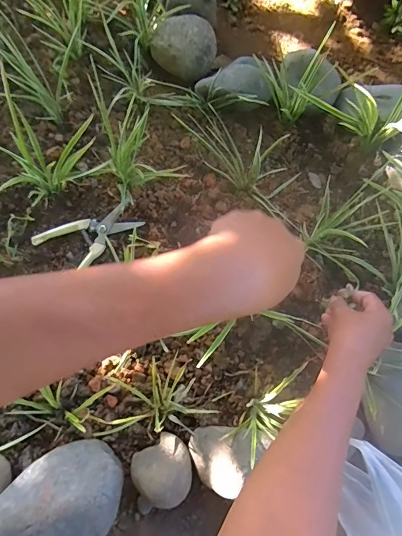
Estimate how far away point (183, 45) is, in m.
0.661
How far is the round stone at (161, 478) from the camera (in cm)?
50.3
